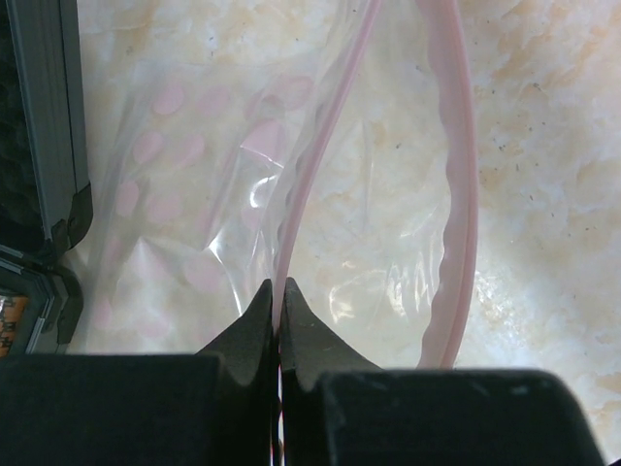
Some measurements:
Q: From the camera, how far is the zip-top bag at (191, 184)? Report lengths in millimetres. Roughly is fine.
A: 313 millimetres
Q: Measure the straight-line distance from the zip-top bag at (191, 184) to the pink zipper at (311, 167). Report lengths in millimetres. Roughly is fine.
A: 92 millimetres
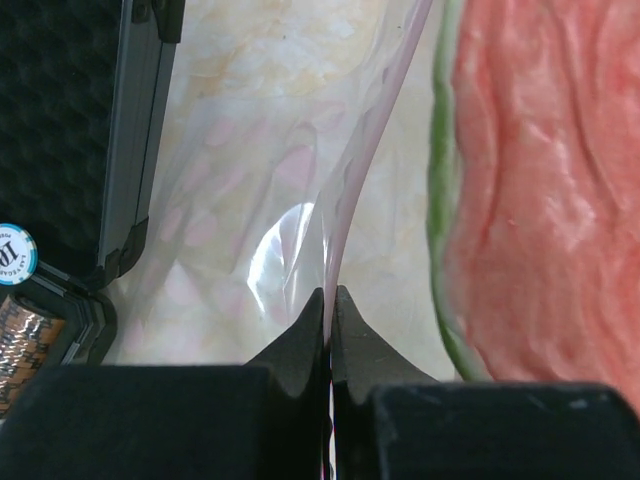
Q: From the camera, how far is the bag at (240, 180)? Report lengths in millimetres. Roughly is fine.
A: 349 millimetres
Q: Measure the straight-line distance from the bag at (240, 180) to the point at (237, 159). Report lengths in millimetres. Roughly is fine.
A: 18 millimetres
